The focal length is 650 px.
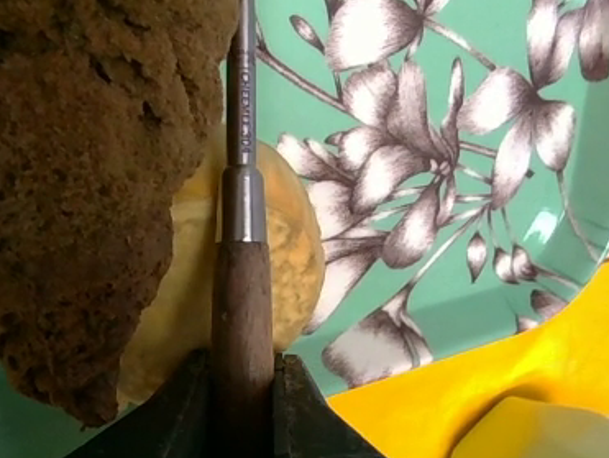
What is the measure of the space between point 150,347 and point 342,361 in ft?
0.275

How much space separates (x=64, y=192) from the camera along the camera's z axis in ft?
0.275

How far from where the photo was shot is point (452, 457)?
0.825ft

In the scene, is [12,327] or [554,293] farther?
[554,293]

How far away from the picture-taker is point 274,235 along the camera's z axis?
13.2cm

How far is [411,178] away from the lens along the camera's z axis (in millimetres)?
202

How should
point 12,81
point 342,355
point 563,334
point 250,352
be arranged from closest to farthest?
point 12,81, point 250,352, point 342,355, point 563,334

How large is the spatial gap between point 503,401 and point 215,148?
0.184m

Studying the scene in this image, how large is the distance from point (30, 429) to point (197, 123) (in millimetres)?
105

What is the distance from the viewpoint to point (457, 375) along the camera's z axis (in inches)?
9.38

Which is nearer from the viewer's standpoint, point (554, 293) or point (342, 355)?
point (342, 355)

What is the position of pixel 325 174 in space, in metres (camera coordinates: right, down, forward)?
(0.006, -0.015, 0.185)

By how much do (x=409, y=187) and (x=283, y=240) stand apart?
79 millimetres

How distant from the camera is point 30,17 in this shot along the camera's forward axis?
0.077 m

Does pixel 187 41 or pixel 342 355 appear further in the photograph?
pixel 342 355

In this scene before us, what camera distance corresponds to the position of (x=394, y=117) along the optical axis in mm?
193

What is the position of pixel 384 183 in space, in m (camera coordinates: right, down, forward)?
(0.024, -0.013, 0.197)

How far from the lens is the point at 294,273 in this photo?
0.452 ft

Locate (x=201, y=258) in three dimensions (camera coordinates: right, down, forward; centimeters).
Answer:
(-2.0, 0.6, 12.6)

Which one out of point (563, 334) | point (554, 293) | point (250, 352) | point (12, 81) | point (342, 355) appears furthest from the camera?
point (563, 334)

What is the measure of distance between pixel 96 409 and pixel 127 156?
44 millimetres

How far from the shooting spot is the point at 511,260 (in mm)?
238

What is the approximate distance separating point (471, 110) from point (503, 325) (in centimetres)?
7.4
